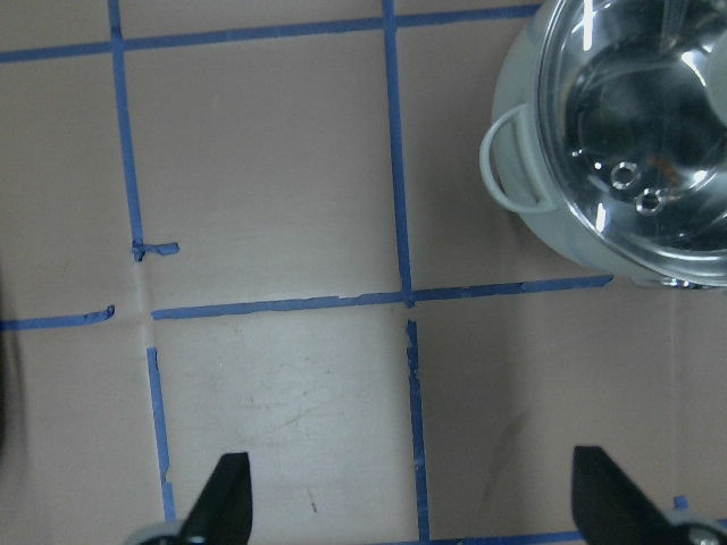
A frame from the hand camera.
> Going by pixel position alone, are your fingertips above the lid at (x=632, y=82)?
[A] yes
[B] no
B
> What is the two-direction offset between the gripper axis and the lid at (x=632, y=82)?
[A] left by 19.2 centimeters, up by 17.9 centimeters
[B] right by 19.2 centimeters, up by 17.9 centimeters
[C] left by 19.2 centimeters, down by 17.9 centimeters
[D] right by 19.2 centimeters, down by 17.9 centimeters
B
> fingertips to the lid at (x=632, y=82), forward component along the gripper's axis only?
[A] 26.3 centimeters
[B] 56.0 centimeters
A
